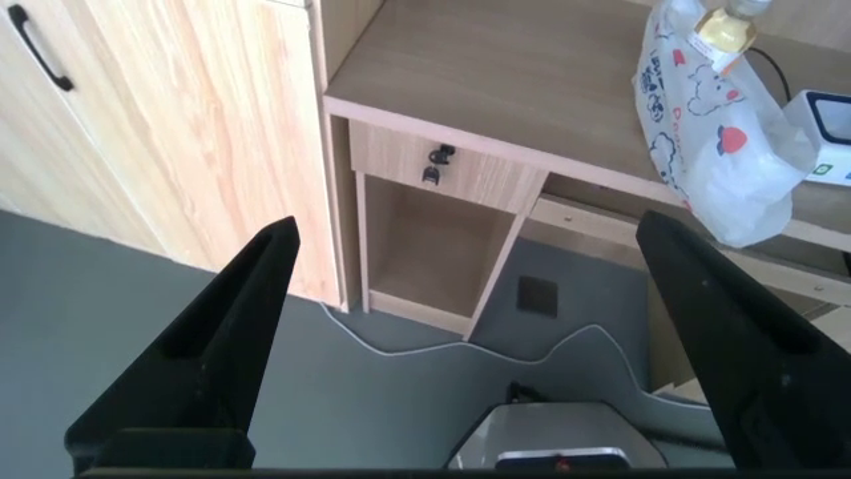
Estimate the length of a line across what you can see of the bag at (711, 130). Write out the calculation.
True size ~ 28.1 cm
Endpoints: (643, 44), (786, 224)
Size in pixels = sqrt((786 - 643)**2 + (224 - 44)**2) = 230 px
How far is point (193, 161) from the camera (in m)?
0.718
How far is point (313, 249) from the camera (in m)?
0.847
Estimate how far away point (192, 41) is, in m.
0.528
